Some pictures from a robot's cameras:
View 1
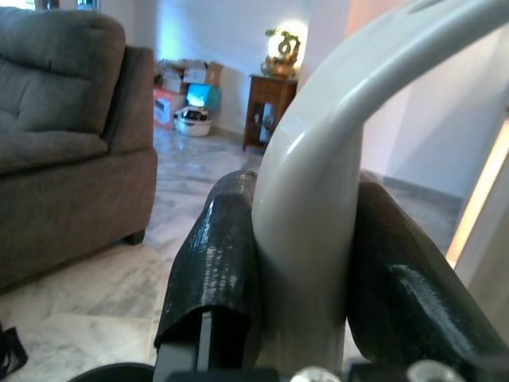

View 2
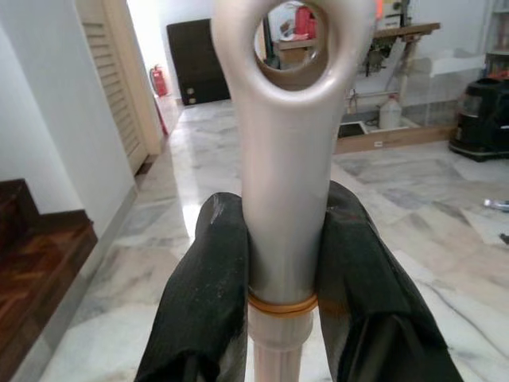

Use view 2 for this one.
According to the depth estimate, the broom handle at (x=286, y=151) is 6.5cm from the camera.
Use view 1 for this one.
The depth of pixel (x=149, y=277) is 123.3cm.
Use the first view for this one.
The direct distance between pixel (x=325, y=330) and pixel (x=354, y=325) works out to 0.6cm.
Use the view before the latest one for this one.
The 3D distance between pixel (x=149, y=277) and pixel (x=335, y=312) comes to 127.5cm.
